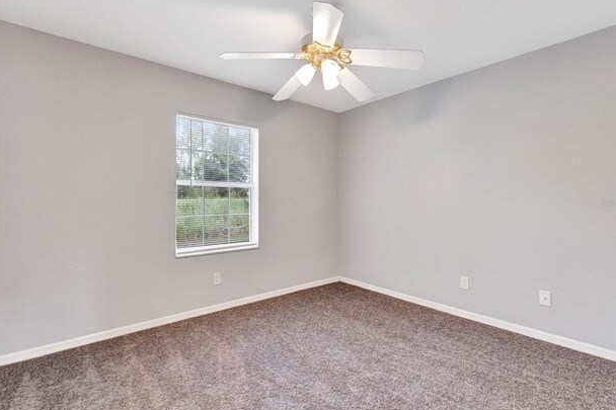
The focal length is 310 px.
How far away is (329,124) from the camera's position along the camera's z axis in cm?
417

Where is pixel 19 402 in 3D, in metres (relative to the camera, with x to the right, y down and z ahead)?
(-1.61, 1.10, 1.74)

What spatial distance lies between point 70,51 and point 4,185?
1.11 m

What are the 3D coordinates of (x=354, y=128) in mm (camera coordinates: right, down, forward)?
(615, -1025, 4052)

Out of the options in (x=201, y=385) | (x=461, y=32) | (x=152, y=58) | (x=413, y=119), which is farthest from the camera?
(x=413, y=119)

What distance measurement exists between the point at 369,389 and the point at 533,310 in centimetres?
165

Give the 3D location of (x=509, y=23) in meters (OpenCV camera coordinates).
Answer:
(1.41, -1.27, 2.11)

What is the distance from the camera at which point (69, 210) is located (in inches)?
93.4

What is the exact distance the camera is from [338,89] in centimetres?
336

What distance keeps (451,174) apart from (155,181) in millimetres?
2837

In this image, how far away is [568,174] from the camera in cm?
232

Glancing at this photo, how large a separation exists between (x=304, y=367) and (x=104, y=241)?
73.5 inches

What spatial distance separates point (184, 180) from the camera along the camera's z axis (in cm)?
301

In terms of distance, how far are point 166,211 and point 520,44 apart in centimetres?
330

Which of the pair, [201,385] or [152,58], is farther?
[152,58]

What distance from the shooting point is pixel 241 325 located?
2.80m

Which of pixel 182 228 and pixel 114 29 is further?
pixel 182 228

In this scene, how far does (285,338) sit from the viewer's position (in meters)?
2.54

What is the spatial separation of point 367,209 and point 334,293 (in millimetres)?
1121

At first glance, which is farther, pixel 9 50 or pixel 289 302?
pixel 289 302

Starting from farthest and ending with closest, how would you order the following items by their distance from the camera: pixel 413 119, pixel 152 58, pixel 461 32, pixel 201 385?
pixel 413 119 → pixel 152 58 → pixel 461 32 → pixel 201 385

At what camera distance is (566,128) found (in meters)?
2.32

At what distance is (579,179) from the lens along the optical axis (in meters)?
2.27
